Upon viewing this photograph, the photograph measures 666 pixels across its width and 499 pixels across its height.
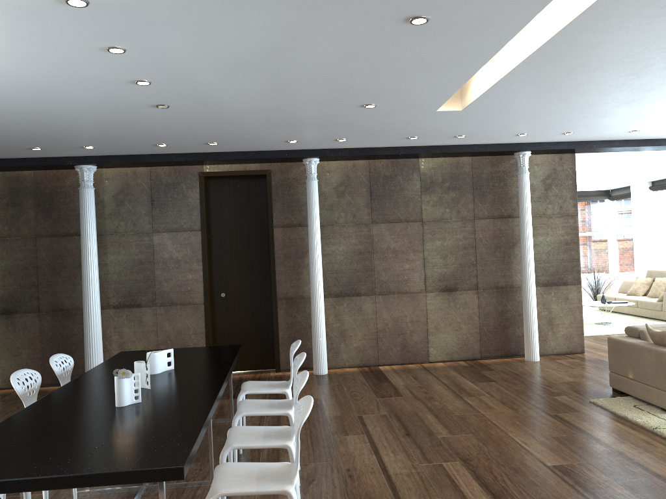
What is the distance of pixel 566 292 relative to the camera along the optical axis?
8309 millimetres

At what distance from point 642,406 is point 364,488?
10.4ft

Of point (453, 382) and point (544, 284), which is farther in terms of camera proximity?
point (544, 284)

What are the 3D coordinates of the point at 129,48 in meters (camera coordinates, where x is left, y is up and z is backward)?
(1.31, 1.30, -3.72)

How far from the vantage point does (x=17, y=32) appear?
11.1 feet

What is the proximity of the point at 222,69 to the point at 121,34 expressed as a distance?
862 mm

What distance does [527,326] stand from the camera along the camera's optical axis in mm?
7970

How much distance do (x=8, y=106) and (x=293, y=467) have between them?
3.95 m

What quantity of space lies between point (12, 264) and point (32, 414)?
195 inches

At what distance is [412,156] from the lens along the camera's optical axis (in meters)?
7.96

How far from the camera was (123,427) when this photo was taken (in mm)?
3101

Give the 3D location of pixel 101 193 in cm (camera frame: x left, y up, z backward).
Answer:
(312, 76, -778)

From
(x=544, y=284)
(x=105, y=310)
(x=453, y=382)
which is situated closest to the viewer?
(x=453, y=382)

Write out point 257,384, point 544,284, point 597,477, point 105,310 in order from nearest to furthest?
point 597,477
point 257,384
point 105,310
point 544,284

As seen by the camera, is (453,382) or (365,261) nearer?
(453,382)

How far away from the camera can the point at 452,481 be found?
3993 mm

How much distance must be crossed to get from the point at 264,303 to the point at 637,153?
21.1 ft

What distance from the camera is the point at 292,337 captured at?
7.97 meters

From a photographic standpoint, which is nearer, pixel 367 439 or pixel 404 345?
pixel 367 439

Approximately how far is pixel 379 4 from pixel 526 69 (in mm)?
1827

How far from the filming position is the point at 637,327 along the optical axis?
19.7ft

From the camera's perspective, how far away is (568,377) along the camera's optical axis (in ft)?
22.7

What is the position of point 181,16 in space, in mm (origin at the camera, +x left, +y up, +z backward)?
(858, 1322, -3271)
